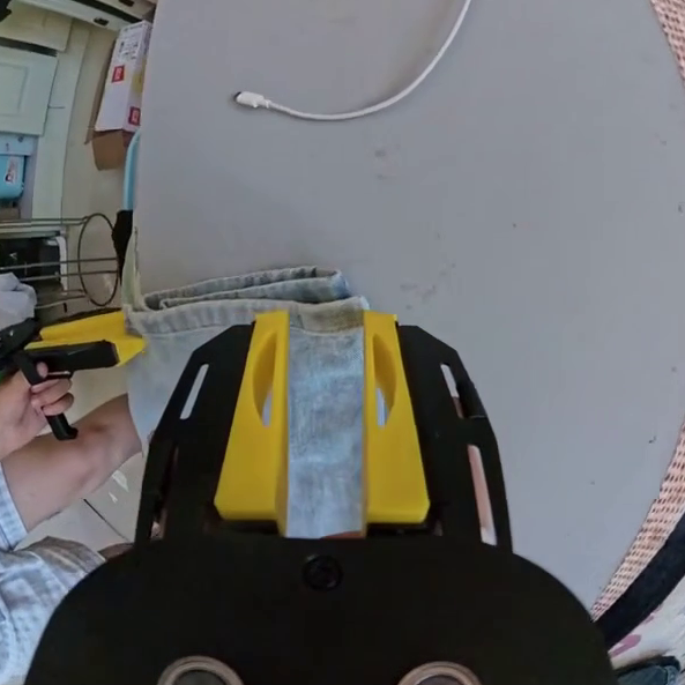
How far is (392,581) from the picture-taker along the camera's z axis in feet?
0.151

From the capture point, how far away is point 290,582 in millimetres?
45

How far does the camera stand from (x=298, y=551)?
49 millimetres

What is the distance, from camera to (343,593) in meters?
0.044

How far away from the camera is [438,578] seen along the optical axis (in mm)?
46
